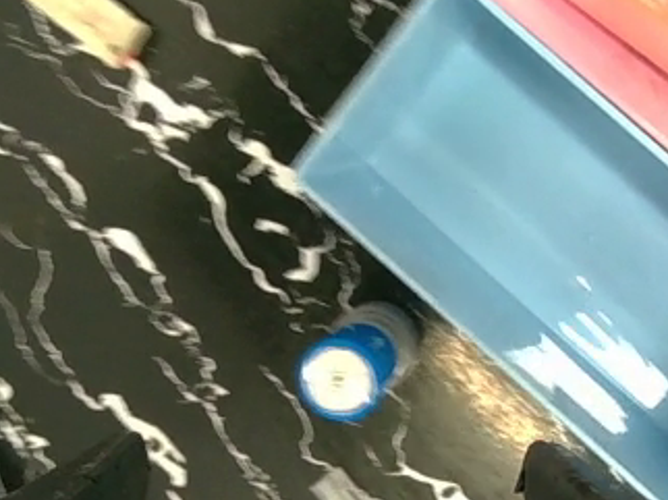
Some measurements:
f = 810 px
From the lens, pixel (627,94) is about 0.28 meters away.
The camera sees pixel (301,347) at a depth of 0.33 meters.
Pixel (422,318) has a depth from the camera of 0.31 meters.
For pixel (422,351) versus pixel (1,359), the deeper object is pixel (1,359).
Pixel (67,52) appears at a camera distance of 0.34 meters.
